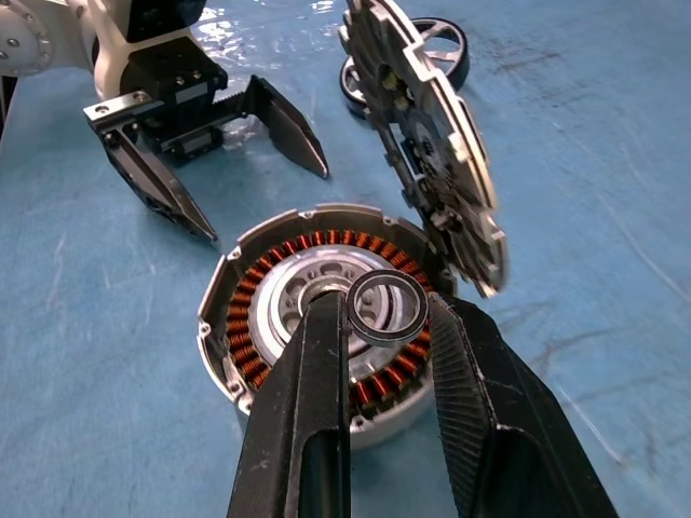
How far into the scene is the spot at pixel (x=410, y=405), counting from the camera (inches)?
5 in.
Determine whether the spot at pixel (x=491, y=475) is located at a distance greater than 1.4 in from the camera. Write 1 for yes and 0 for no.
1
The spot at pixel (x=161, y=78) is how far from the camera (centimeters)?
22 cm.
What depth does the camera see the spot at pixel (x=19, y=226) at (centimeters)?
22 cm.
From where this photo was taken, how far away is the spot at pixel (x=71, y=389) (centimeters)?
17 cm.
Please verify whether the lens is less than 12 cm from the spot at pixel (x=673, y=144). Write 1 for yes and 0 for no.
0
